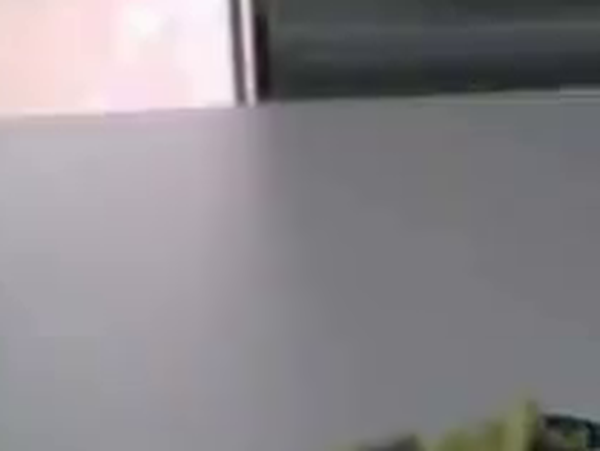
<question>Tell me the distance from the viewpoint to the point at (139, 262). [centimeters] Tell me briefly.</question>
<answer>Looks like 40.3 cm.</answer>
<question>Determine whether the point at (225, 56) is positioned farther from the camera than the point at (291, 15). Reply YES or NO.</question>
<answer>YES</answer>
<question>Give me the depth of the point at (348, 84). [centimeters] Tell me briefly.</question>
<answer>Maybe 150.8 cm.</answer>
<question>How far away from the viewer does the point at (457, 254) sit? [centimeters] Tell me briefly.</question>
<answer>Close to 39.7 cm.</answer>
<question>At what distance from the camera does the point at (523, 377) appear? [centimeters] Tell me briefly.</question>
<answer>Its depth is about 30.4 cm.</answer>
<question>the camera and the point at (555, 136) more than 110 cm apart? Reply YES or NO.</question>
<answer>NO</answer>
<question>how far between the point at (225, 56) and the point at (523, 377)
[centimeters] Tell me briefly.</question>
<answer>About 148.6 cm, straight-line.</answer>
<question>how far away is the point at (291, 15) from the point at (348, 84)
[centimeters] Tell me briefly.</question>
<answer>Around 27.5 cm.</answer>
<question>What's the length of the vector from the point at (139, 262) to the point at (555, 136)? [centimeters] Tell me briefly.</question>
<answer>Approximately 27.0 cm.</answer>
